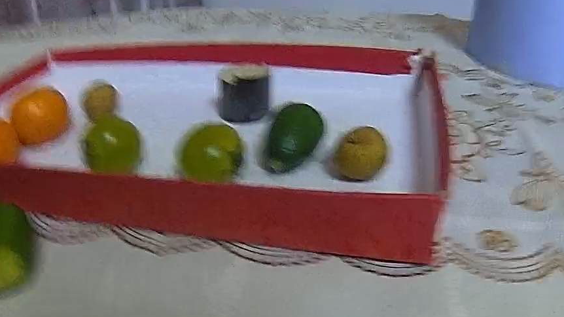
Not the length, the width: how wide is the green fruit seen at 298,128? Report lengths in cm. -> 2.6cm
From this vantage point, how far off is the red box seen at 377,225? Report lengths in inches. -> 7.5in
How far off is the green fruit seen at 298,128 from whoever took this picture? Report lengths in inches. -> 10.0in
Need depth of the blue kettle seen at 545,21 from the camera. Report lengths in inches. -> 14.5in
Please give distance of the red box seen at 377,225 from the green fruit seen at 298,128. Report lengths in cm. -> 8.4cm
